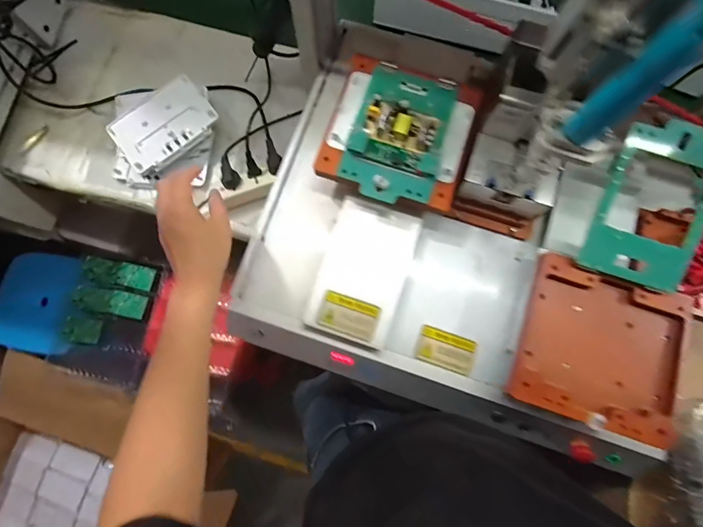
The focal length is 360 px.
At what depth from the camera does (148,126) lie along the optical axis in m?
0.689

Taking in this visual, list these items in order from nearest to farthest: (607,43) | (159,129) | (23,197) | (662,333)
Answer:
(607,43) → (662,333) → (159,129) → (23,197)

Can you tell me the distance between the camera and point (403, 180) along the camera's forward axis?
0.500 meters

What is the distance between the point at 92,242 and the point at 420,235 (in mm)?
982

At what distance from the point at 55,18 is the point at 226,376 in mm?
874

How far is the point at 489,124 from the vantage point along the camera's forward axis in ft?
1.588

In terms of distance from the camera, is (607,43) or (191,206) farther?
(191,206)

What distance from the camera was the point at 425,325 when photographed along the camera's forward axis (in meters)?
0.529

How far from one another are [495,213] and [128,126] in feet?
2.258

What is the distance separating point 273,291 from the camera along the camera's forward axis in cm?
53.7

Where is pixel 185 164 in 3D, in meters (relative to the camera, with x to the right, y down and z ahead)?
(-0.328, -0.196, 0.706)

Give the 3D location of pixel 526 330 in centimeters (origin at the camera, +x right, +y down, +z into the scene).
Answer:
(23.3, 8.9, 48.1)

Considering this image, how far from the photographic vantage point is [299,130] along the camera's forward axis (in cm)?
59.4

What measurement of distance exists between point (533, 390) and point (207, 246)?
43.3 centimetres

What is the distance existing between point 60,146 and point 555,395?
3.262 feet

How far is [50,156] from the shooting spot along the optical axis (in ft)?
2.410

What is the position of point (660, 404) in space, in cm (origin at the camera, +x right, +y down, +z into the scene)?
(38.7, 17.6, 45.4)

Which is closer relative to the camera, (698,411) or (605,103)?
(605,103)

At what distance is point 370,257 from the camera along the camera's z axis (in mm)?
530

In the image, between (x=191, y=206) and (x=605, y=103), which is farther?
(x=191, y=206)

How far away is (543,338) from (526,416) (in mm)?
122

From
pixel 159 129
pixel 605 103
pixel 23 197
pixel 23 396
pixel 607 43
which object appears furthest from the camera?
pixel 23 396

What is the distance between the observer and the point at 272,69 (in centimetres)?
75.4
